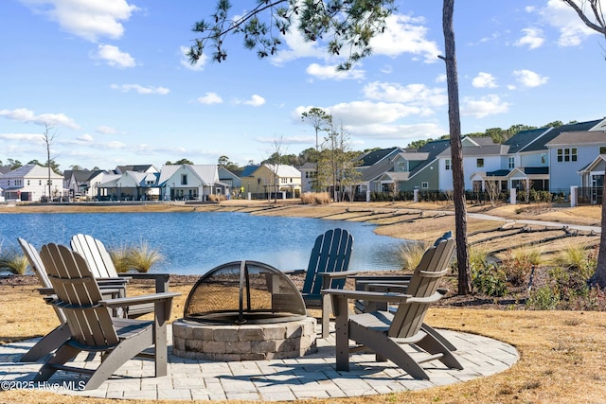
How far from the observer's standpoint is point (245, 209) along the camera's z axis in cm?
5934

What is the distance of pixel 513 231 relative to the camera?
2534cm

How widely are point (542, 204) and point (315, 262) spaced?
3305cm

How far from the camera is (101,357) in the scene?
5.11 m

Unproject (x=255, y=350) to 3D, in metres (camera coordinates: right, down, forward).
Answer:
(-0.41, 1.27, 5.62)

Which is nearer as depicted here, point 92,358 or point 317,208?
point 92,358

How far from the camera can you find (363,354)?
6066mm

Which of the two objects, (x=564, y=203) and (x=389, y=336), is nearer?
(x=389, y=336)

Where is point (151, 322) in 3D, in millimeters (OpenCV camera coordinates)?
(-1198, 948, 5188)

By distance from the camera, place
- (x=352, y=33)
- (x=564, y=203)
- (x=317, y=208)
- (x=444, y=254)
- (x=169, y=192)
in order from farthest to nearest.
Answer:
(x=169, y=192), (x=317, y=208), (x=564, y=203), (x=352, y=33), (x=444, y=254)

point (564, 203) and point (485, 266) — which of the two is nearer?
point (485, 266)

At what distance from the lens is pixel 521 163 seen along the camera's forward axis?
5138 cm

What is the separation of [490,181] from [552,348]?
152 feet

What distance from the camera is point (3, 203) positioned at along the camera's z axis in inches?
2911

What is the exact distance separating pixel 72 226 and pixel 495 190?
2786 centimetres

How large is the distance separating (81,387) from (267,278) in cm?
185

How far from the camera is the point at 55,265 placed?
4730 mm

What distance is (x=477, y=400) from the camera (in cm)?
430

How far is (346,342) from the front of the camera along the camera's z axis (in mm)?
5262

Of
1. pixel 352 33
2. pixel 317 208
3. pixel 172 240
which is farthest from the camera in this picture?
pixel 317 208

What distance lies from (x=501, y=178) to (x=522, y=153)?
104 inches

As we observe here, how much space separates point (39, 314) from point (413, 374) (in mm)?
5687

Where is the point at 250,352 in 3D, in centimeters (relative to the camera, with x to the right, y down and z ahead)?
(-45, 129, 562)
